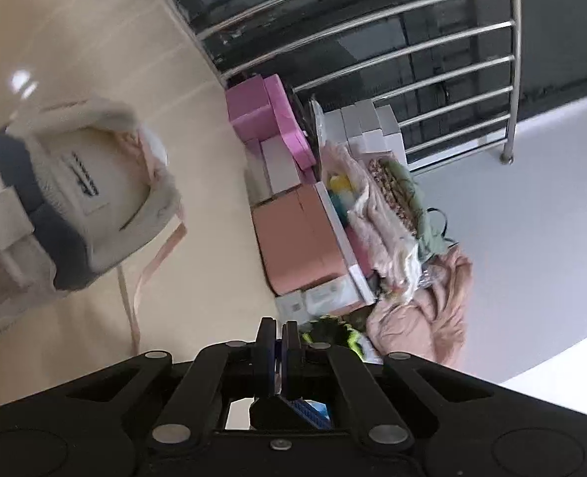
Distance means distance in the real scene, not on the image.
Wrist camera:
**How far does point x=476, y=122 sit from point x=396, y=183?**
68.5 cm.

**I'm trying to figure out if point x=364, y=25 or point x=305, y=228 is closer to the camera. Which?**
Point x=305, y=228.

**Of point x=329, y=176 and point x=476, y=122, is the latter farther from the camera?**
Yes.

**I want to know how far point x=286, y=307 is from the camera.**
59.9 cm.

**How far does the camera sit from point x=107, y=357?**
21.0 cm.

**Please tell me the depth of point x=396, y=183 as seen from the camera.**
71.8 cm.

